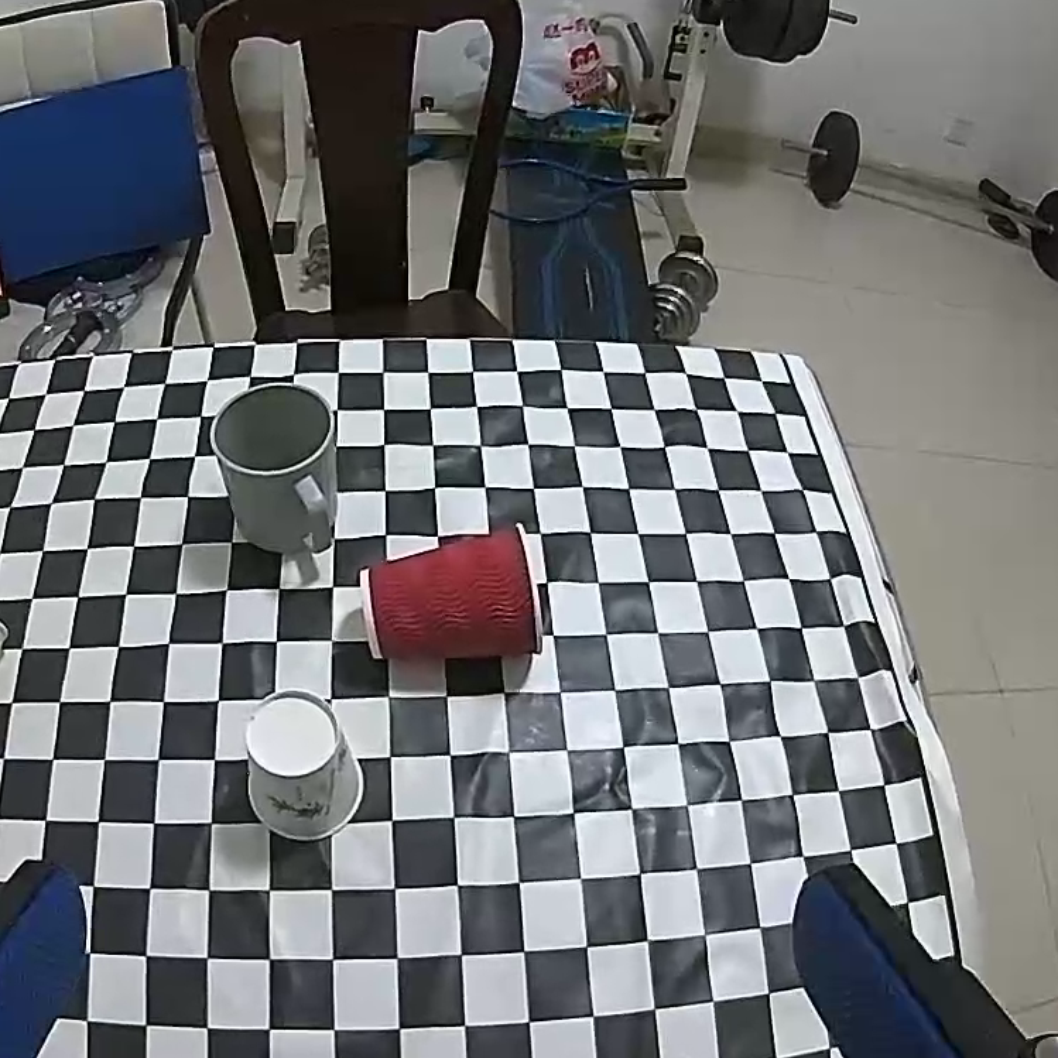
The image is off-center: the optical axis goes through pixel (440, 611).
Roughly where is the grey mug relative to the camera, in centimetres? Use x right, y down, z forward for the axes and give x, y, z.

[-11.5, -13.6, 60.4]

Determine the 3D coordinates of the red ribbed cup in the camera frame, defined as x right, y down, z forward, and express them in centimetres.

[1.6, -1.6, 54.0]

